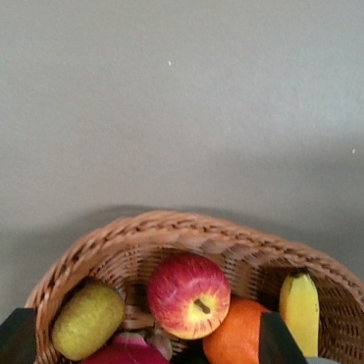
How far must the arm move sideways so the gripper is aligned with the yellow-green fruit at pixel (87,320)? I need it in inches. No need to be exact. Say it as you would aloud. two inches to the left
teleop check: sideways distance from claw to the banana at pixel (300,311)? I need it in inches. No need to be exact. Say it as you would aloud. five inches to the right
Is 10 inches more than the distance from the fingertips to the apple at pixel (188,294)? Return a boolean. true
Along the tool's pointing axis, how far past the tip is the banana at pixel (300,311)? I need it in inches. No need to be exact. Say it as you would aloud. seven inches
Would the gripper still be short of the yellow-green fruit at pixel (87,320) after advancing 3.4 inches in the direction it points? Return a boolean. true
